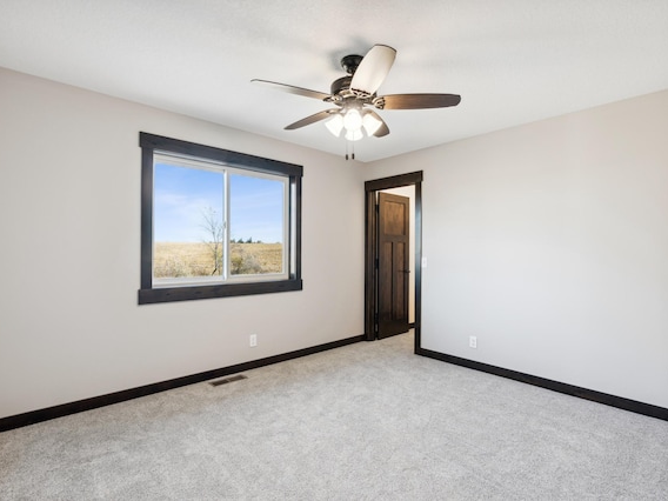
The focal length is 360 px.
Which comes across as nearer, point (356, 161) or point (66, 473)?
point (66, 473)

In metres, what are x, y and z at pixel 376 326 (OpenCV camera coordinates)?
(0.61, 1.08, 5.09)

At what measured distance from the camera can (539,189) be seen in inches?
133

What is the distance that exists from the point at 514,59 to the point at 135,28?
2296 mm

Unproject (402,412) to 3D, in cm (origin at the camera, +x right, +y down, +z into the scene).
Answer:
(53, 125, 278)

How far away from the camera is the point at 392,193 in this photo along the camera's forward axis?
5.43 m

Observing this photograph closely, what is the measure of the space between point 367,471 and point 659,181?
2.98m

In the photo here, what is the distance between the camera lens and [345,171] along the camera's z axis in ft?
15.7

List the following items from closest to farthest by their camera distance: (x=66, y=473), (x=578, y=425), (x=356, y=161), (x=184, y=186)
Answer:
1. (x=66, y=473)
2. (x=578, y=425)
3. (x=184, y=186)
4. (x=356, y=161)

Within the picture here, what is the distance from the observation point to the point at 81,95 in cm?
277

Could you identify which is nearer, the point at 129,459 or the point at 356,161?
the point at 129,459

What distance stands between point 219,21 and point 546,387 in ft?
12.6

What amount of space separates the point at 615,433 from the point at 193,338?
3.43 metres

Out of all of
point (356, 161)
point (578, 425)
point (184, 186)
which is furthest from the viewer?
point (356, 161)

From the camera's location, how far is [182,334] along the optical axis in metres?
3.32

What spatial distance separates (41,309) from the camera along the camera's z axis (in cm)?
260

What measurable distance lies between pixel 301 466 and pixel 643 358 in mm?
2724

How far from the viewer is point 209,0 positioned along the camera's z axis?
71.0 inches

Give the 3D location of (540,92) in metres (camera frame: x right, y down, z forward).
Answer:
(1.60, -1.22, 2.77)

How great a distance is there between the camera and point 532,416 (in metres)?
2.72

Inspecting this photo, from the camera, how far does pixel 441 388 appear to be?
3.27 meters

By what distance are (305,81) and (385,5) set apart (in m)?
0.96

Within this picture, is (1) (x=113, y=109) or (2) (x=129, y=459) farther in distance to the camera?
(1) (x=113, y=109)
